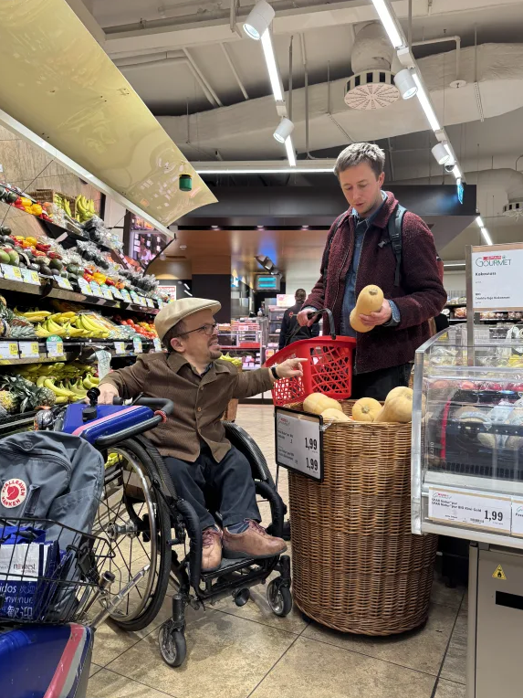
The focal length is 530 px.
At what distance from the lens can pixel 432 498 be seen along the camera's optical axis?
1309 mm

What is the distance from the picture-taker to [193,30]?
5.20 meters

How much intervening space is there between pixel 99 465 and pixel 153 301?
3927mm

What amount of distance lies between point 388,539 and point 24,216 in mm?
3314

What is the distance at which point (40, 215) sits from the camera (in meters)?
3.73

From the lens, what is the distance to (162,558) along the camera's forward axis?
1.63 metres

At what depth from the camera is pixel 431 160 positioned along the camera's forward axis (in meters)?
10.5

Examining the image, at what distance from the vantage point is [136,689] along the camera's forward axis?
5.29 ft

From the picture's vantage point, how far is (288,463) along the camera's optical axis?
2033mm

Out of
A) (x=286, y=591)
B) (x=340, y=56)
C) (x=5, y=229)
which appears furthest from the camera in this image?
(x=340, y=56)

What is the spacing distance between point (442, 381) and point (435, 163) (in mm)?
10366

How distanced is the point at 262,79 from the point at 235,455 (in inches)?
270

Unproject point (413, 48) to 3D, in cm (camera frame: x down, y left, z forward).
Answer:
(-383, -194, 679)

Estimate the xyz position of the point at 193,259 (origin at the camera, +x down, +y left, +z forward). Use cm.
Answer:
(-221, 166, 1304)

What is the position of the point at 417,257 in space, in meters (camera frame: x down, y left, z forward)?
(-0.37, -0.62, 2.11)

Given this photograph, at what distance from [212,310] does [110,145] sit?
2.11 m

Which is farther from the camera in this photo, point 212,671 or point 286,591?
point 286,591

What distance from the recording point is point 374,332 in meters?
2.10

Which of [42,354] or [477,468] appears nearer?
[477,468]

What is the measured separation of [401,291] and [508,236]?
15623mm

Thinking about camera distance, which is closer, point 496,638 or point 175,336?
point 496,638

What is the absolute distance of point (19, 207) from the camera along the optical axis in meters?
3.42

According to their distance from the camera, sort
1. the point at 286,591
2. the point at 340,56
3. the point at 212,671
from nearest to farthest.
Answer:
the point at 212,671, the point at 286,591, the point at 340,56
